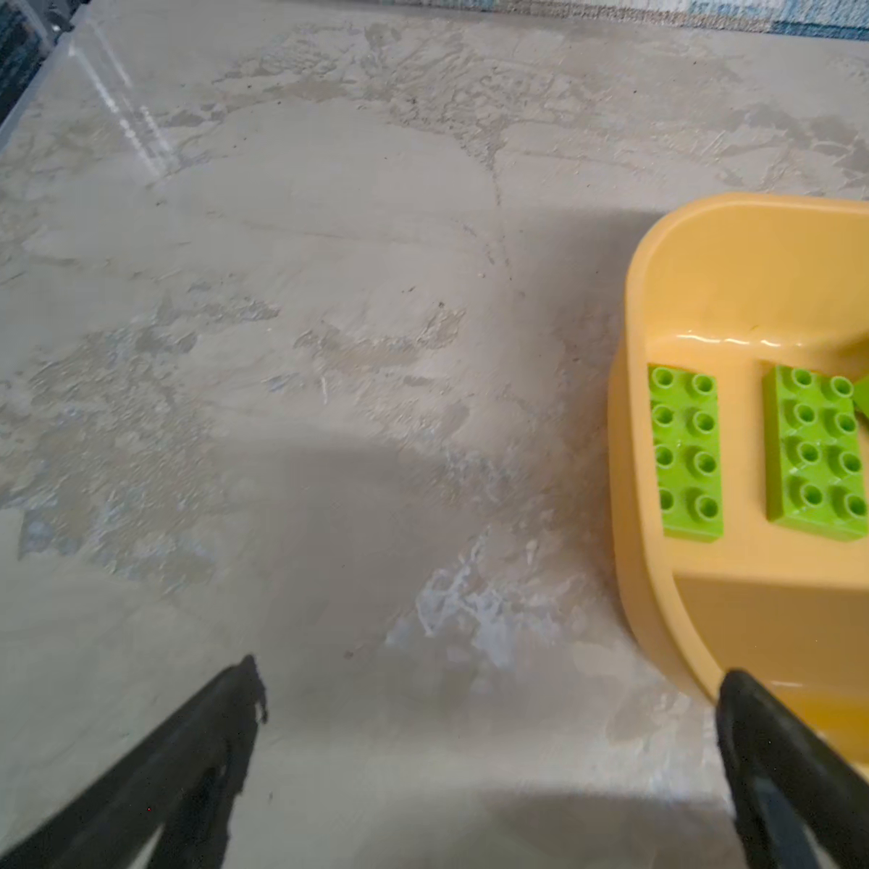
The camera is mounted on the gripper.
Operator: In the wrist view, how should the gripper be shifted to sit in line with the yellow bin at pixel (731,344)?
Robot: right 4.1 in, then up 0.8 in
Operator: How far ahead along the tool axis is the yellow bin at pixel (731,344) from the TCP?
Robot: 5.6 in
